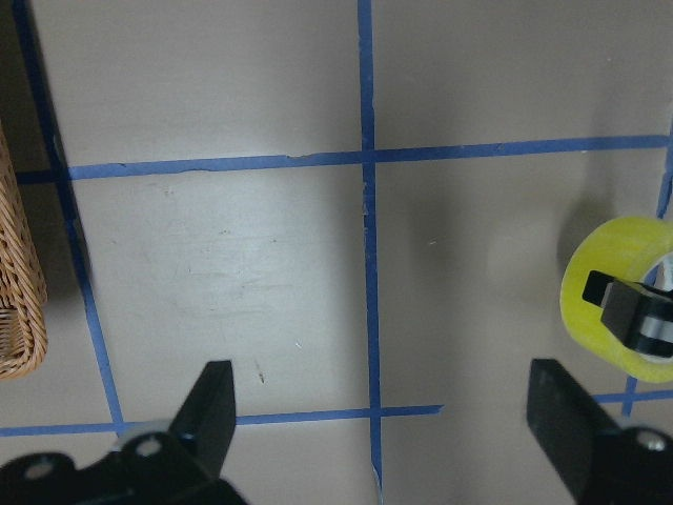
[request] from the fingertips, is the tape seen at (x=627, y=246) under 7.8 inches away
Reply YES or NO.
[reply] NO
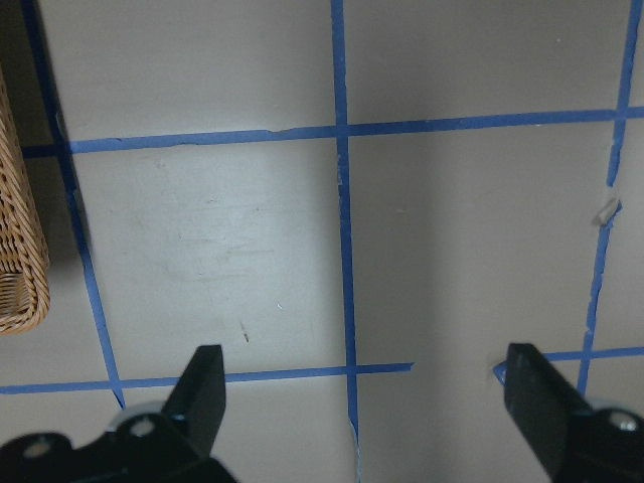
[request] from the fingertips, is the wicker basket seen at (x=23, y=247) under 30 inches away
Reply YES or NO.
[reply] YES
